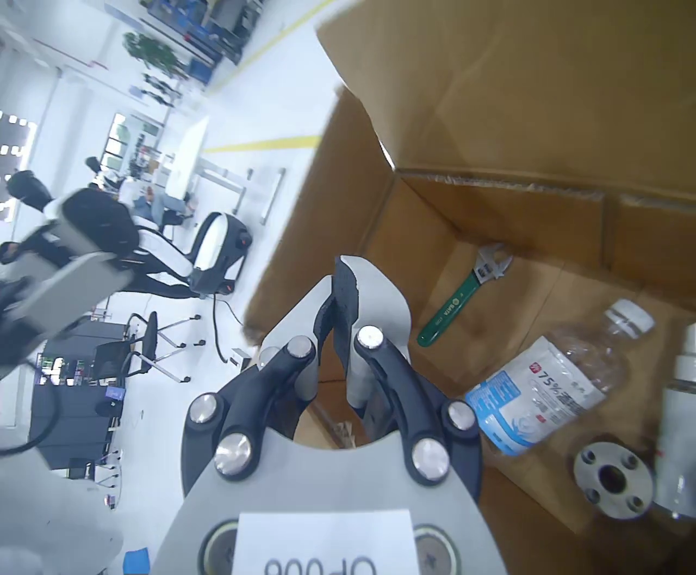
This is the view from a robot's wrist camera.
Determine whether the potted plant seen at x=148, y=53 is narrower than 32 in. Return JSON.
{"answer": true}
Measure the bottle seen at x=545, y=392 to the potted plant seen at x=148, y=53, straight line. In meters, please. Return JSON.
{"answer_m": 6.483}
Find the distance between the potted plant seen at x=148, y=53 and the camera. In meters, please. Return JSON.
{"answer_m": 4.112}
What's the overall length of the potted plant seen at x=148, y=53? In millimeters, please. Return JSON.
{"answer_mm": 1038}
